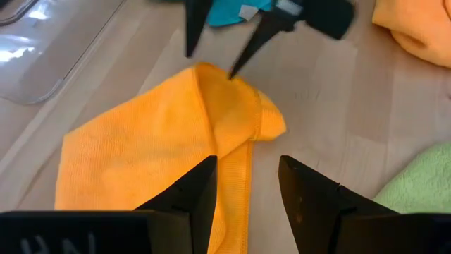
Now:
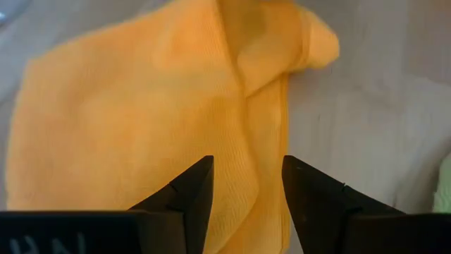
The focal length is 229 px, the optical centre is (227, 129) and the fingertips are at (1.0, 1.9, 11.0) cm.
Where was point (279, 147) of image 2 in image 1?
[244, 197]
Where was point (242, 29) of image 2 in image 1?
[218, 106]
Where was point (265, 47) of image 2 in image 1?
[233, 121]
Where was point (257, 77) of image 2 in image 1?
[228, 143]
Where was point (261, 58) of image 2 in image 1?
[230, 131]
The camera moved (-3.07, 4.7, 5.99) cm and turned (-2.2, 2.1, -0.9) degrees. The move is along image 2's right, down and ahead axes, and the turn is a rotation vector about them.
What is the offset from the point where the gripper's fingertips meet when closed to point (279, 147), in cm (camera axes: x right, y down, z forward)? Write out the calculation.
Match in image 1: (244, 197)
Lens distortion: small
Without the rotation = (244, 197) rotated by (2.2, -2.1, 0.9) degrees = (234, 188)
Disparity in x = 234 - 279 = -45 px
Pixels from centre = 234 - 227 = 7 px
Depth = (focal length · move right - pixels from centre · move ahead) / disparity = (229 · (-3.07) - 7 · 5.99) / (-45) = (-703.03 - 41.93) / (-45) = -744.96 / (-45) = 16.6 cm
Right of the camera = (x - centre x) · depth / focal length = (279 - 227) · 16.6 / 229 = 3.8 cm
Down from the camera = (y - centre y) · depth / focal length = (147 - 129) · 16.6 / 229 = 1.3 cm
Offset = (right, down, depth) - fingertips = (3.8, 1.3, 16.6) - (1.0, 1.9, 11.0) = (2.8, -0.6, 5.6) cm
Is that point where the fingertips would close? no
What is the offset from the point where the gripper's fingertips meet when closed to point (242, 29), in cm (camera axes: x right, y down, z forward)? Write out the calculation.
Match in image 1: (218, 106)
Lens distortion: small
Without the rotation = (218, 106) rotated by (2.2, -2.1, 0.9) degrees = (210, 97)
Disparity in y = 97 - 29 = 68 px
Pixels from centre = 97 - 129 = -32 px
Depth = (focal length · move down - pixels from centre · move ahead) / disparity = (229 · 4.7 - (-32) · 5.99) / 68 = (1076.3 - (-191.68)) / 68 = 1267.98 / 68 = 18.6 cm
Right of the camera = (x - centre x) · depth / focal length = (242 - 227) · 18.6 / 229 = 1.2 cm
Down from the camera = (y - centre y) · depth / focal length = (29 - 129) · 18.6 / 229 = -8.1 cm
Offset = (right, down, depth) - fingertips = (1.2, -8.1, 18.6) - (1.0, 1.9, 11.0) = (0.2, -10.0, 7.6) cm
Is that point where the fingertips would close? no
